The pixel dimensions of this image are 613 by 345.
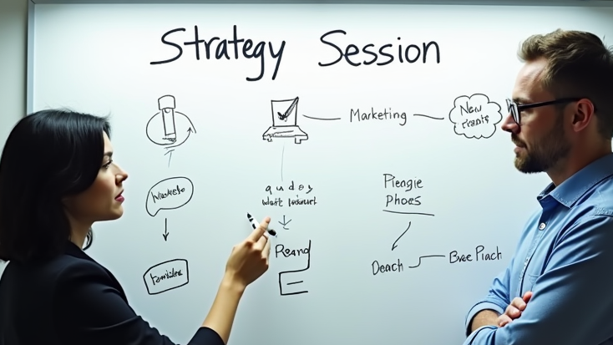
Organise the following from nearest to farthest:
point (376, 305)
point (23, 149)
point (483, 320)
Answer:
point (23, 149), point (483, 320), point (376, 305)

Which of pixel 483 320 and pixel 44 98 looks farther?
pixel 44 98

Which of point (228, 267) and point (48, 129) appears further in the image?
point (228, 267)

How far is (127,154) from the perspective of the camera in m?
1.81

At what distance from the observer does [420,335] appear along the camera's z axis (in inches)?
69.9

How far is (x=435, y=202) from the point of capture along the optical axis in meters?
1.80

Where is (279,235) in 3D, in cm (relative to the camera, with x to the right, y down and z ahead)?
(-8, 20, 179)

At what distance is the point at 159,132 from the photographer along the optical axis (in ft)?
5.94

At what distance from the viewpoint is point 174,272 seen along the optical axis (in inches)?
70.8

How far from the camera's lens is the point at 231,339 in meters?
1.78

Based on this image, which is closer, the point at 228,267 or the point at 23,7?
the point at 228,267

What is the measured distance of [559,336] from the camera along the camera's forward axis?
1.16 m

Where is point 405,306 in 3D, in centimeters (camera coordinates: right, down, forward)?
(31, 42, 178)

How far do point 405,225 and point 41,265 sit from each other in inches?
40.8

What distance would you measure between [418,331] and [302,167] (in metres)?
0.63

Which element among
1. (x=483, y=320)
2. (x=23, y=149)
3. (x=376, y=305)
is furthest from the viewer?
(x=376, y=305)

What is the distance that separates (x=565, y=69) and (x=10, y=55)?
1.65 meters

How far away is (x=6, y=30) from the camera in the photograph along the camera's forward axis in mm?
1887

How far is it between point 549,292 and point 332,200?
760 millimetres

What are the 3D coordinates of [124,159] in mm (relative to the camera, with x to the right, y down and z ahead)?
(-564, -38, 1813)

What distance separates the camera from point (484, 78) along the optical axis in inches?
71.6

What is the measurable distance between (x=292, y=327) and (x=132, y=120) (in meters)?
0.82

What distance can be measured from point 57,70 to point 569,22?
5.35 ft
